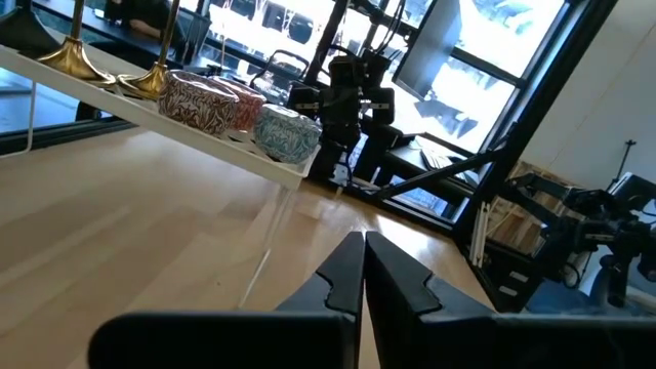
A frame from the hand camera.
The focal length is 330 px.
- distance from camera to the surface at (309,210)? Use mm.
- about 610 mm
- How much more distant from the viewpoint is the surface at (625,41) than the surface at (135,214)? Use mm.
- about 2455 mm
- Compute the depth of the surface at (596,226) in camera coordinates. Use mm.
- about 687 mm
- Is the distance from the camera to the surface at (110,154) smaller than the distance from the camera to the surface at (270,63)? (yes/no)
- yes
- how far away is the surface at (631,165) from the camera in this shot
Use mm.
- about 3165 mm
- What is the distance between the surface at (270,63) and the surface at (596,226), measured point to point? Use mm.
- about 3259 mm
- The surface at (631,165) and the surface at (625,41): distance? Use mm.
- about 1152 mm
